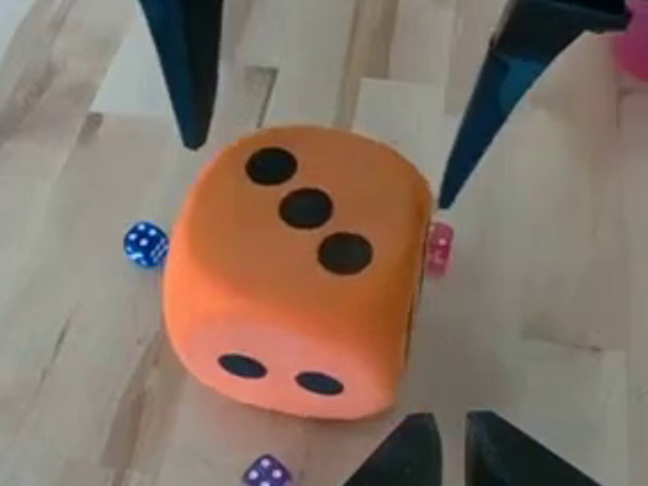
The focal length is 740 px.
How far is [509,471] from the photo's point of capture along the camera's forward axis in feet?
0.263

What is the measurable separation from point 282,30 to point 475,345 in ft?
0.698

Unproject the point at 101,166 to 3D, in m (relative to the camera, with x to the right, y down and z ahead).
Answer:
(-0.104, -0.036, 0.366)

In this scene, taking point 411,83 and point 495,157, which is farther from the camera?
point 411,83

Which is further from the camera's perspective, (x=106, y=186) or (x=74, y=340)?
(x=106, y=186)

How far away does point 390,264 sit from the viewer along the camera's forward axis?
0.233 metres

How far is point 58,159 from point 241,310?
0.184 meters

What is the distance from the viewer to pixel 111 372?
0.302 metres

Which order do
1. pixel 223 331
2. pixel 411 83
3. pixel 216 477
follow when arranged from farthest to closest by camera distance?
pixel 411 83
pixel 216 477
pixel 223 331

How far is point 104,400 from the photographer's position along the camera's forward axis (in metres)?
0.294

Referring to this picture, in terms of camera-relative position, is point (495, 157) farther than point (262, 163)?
Yes

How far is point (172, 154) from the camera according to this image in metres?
0.369

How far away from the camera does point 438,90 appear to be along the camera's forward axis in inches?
15.23

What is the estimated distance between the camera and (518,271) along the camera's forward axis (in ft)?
1.050

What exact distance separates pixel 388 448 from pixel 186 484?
20.3 cm

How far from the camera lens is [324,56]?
405mm

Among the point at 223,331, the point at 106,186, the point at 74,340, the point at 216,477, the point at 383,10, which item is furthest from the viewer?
the point at 383,10

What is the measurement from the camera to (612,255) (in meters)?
0.322

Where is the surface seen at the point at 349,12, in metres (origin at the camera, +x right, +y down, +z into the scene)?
(0.015, -0.127, 0.424)

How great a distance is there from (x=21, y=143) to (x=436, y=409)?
0.784 feet

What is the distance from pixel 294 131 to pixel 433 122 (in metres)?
0.129

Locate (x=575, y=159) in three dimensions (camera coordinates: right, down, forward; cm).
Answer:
(12.3, -4.0, 35.6)
